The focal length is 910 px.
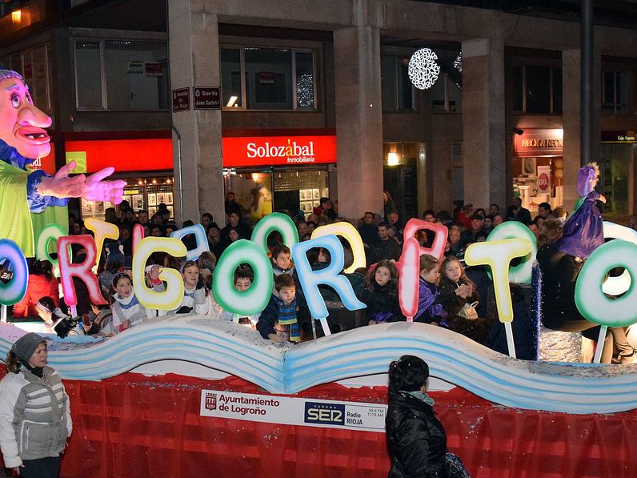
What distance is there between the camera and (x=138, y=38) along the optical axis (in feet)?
75.8

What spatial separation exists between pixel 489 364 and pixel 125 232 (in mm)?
12031

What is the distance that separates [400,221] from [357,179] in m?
3.05

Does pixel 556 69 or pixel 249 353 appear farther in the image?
pixel 556 69

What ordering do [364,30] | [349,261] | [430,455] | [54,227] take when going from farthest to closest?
[364,30] > [349,261] > [54,227] > [430,455]

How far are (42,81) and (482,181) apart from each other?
37.5 feet

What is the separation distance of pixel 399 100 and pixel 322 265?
639 inches

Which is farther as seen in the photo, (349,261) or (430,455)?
(349,261)

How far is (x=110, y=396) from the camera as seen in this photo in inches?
321

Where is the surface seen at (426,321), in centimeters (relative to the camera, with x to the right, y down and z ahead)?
(104, 81, 897)

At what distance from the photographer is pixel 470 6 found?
22.9 m

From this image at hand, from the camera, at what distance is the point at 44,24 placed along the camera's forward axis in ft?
73.0

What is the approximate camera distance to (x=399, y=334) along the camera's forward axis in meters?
7.22

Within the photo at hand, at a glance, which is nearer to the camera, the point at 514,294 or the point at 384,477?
the point at 384,477

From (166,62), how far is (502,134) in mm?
8890

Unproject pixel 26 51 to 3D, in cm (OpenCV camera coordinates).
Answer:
(-778, -500, 2382)

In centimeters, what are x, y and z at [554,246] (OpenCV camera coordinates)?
(222, 7, 884)

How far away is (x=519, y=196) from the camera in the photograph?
30364mm

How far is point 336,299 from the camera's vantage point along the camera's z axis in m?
12.5

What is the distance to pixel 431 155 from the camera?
1146 inches

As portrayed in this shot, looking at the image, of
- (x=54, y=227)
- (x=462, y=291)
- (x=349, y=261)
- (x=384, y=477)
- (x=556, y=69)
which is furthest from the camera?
(x=556, y=69)

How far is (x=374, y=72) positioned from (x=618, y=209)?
16885 millimetres

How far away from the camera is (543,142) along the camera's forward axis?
31378mm
